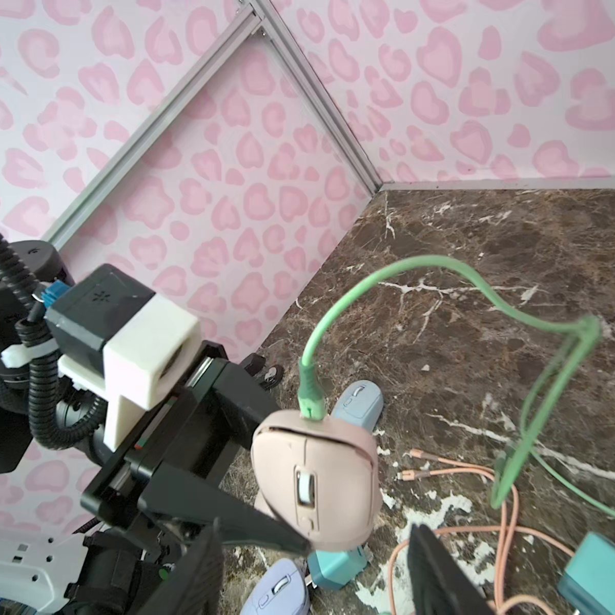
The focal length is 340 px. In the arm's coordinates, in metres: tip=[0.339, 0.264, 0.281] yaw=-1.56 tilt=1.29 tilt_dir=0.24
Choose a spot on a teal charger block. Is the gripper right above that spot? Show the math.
Teal charger block: at (334, 569)
Going straight down, the gripper lands at: (550, 597)
Offset right in the image ≈ -0.170 m
Offset up in the image ≈ 0.026 m
Image right, in the arm's axes = (cos(yaw), sin(yaw)) = (cos(-1.56), sin(-1.56)) = (0.011, -1.000)
Image up, in the arm's axes = (-sin(yaw), cos(yaw)) = (1.000, 0.011)
Move = offset right × image right + offset up × image up = -0.170 × (0.011, -1.000) + 0.026 × (1.000, 0.011) = (0.024, 0.170) m
New position = tip + move = (0.339, 0.264) + (0.024, 0.170) = (0.363, 0.434) m
Length of the move = √(0.024² + 0.170²) = 0.172 m
Lined up (within 0.02 m)? 0.172 ≥ 0.02, so no
